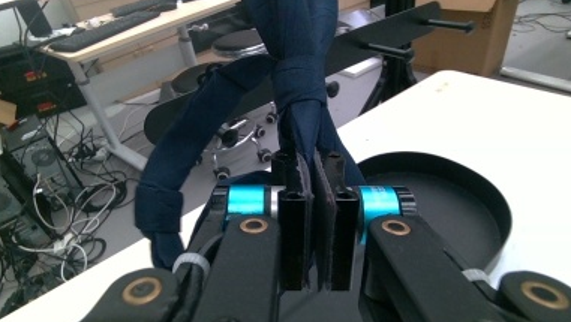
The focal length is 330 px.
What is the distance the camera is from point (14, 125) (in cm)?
137.0

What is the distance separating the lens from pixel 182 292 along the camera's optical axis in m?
0.056

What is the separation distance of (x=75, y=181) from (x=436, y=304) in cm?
168.2

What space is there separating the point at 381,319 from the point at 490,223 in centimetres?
29.8

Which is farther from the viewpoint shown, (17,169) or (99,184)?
(99,184)

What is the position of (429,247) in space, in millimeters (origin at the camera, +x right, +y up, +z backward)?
(28, -17, -65)

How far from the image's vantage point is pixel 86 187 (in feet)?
4.791

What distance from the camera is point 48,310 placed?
305 millimetres

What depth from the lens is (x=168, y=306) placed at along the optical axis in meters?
0.052

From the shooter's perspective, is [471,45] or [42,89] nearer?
[471,45]

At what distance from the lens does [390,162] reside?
37.3 cm

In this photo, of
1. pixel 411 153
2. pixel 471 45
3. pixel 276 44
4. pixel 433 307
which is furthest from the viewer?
pixel 471 45

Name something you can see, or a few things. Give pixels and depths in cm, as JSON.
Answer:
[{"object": "dark blue fabric strap", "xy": [285, 77], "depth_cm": 9.7}]

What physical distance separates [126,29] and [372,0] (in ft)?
9.276

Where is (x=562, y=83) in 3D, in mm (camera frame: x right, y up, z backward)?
(1523, 430, -1838)

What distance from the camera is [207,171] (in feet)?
5.112

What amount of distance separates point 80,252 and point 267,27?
1421 mm

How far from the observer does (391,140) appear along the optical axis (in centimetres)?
46.2
